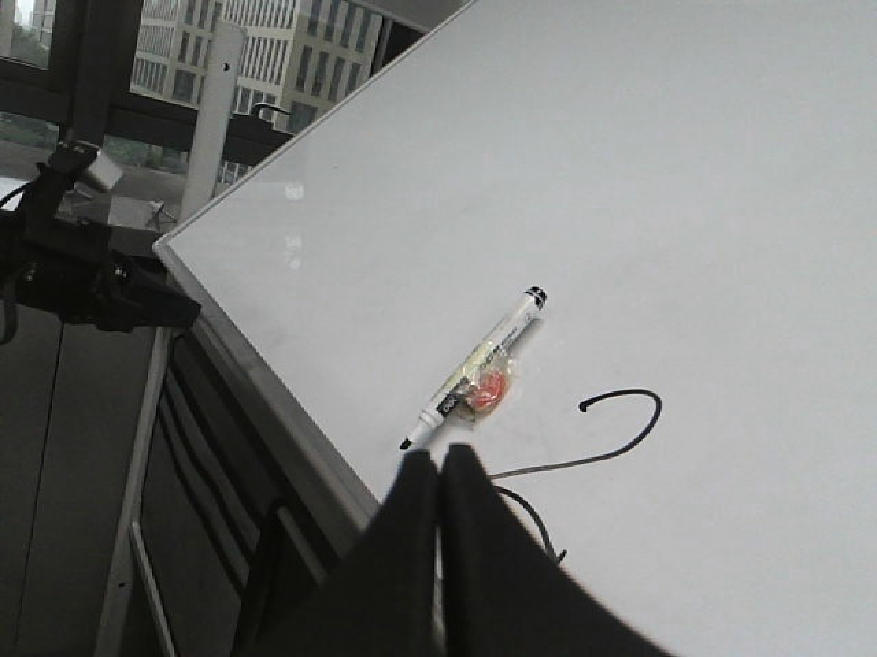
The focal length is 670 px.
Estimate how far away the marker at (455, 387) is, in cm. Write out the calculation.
Actual span ≈ 14.3 cm
Edges: (403, 448), (542, 290)
Span in pixels = √((542 - 403)² + (448 - 290)²) = 210 px
Depth = focal length × actual span / span in pixels = 670 × 14.3 / 210 = 45.6 cm
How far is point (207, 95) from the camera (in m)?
0.877
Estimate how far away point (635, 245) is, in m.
0.467
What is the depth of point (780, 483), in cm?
30.8
